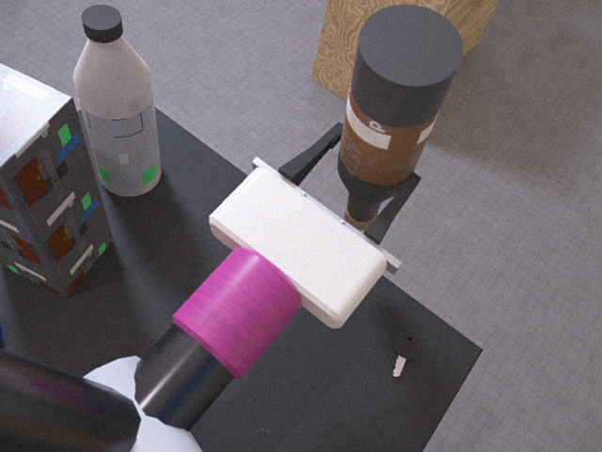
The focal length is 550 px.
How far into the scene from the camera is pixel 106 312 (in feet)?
1.717

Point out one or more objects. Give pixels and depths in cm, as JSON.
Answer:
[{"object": "bottle", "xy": [117, 105], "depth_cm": 47.5}]

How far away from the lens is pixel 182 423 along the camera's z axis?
323 millimetres

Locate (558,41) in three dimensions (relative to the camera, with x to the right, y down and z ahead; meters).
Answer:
(0.950, -0.679, 2.030)

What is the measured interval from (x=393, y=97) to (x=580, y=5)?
228.4 centimetres

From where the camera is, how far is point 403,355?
0.542 meters

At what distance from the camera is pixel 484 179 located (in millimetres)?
1632

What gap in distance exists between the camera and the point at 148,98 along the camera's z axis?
497 mm

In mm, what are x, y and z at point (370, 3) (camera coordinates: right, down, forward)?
(178, -574, 1418)

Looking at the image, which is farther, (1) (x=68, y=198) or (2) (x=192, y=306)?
(1) (x=68, y=198)

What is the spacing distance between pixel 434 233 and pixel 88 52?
1195 mm

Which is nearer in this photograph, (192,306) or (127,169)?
(192,306)

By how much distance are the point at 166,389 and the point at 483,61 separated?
73.42 inches

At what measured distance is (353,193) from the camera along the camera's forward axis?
0.433m

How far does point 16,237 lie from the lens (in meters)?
0.443

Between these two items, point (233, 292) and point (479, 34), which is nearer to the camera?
point (233, 292)

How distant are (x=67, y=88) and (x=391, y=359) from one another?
1.379m

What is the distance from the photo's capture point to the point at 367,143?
1.192 ft
